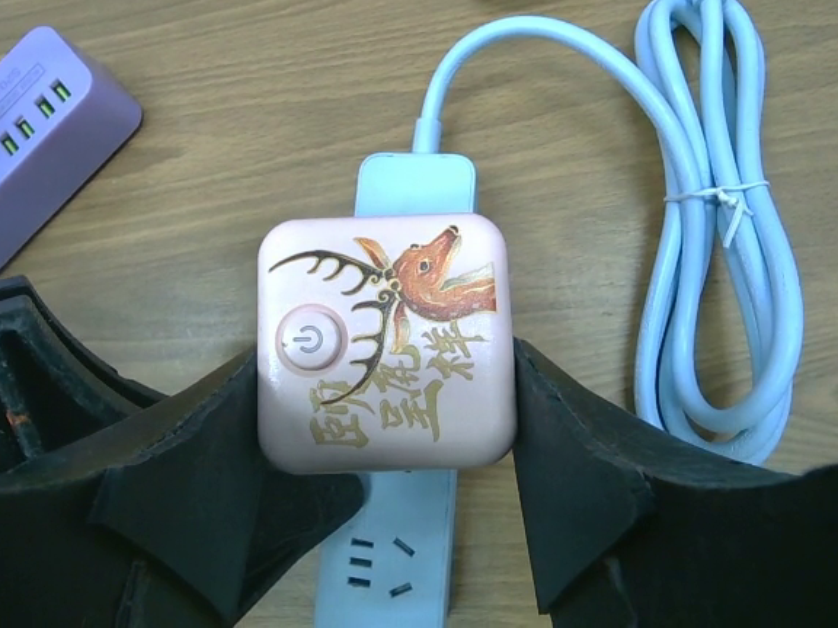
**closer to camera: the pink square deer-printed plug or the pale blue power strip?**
pink square deer-printed plug

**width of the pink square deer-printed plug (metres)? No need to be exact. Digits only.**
0.06

